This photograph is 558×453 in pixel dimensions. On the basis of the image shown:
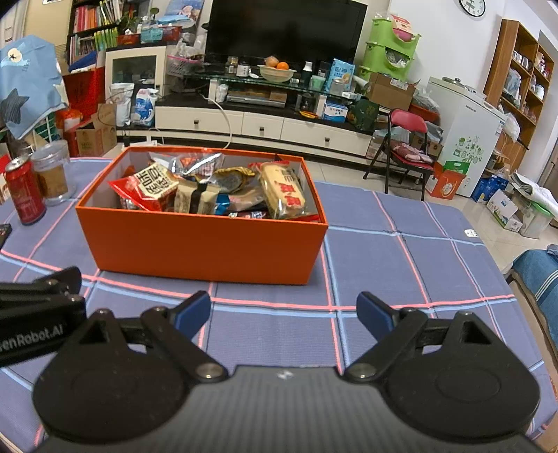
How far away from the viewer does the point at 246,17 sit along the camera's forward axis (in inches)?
49.35

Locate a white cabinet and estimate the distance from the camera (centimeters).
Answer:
(467,139), 151.6 centimeters

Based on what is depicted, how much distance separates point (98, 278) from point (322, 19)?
1.814 m

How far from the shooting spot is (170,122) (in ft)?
4.551

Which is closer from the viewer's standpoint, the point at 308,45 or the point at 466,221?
the point at 466,221

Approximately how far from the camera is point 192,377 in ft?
0.174

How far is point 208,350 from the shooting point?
240mm

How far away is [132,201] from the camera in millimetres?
259

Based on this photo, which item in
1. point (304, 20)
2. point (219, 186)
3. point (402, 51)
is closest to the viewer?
point (219, 186)

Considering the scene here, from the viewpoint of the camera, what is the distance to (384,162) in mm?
1608

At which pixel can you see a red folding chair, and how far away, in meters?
(408,121), 1.344 meters

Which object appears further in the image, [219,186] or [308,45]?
[308,45]

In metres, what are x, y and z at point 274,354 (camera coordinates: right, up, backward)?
(-0.015, -0.130, -0.253)

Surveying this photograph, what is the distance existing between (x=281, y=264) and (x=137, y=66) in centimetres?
181.6

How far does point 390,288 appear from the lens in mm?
357

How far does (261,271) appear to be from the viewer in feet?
0.995

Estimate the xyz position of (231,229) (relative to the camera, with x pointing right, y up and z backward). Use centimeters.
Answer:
(-5.7, 0.2, -25.6)

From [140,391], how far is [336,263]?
1.150 feet

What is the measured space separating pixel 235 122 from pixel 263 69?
381mm
